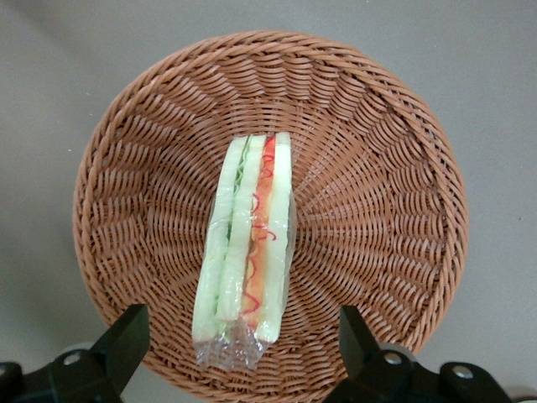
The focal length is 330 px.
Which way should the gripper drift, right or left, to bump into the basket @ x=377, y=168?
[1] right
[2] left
[1] right
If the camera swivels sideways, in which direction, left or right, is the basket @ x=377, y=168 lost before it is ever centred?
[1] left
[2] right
[1] left
